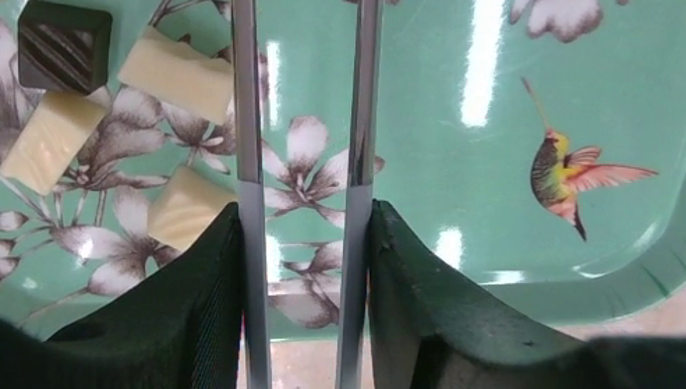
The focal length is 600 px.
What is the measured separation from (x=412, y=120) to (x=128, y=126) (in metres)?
0.102

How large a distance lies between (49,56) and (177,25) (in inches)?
1.62

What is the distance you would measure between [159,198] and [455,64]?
4.67 inches

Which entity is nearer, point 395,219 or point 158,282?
point 158,282

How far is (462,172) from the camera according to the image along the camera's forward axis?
237 millimetres

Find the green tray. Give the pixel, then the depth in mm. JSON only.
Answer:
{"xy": [671, 82], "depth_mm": 226}

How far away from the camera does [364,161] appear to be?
136mm

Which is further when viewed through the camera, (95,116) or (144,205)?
(144,205)

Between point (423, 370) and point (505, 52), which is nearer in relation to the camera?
point (423, 370)

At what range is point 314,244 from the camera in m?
0.249

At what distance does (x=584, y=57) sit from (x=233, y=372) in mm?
165

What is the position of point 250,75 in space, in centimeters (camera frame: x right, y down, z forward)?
(-2.2, -2.7, 13.7)

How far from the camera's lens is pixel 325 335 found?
0.262m

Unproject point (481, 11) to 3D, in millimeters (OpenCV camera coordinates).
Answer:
(47, -62, 201)

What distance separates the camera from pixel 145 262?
0.245 meters

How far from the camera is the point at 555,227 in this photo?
259mm

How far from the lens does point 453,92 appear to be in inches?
8.56

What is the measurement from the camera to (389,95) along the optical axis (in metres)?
0.215
